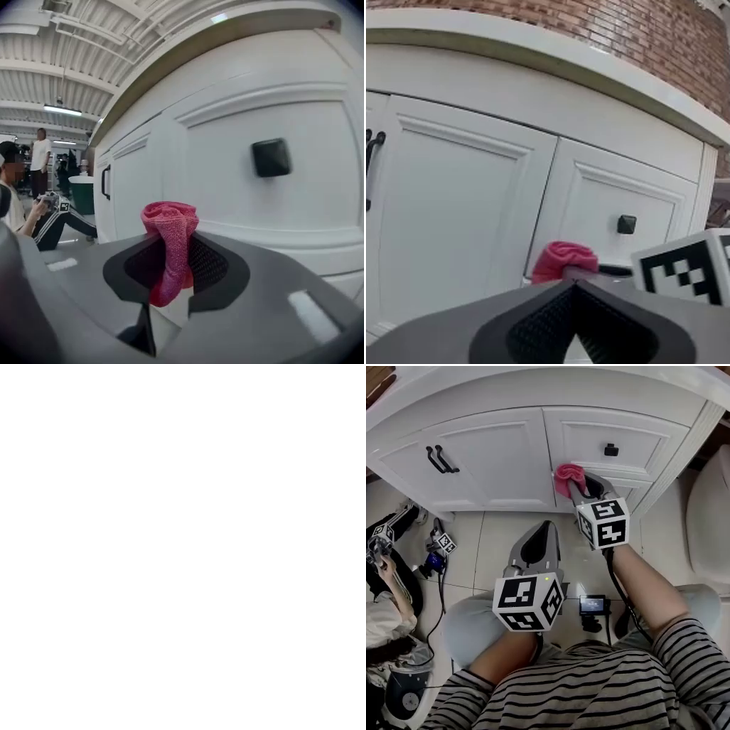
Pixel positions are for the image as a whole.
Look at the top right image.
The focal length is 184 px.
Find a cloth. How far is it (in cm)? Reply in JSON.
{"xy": [563, 260], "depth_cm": 22.0}
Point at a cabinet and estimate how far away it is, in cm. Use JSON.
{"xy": [446, 207], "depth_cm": 24.0}
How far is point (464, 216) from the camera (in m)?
0.25
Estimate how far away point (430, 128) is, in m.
0.23
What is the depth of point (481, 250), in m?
0.25
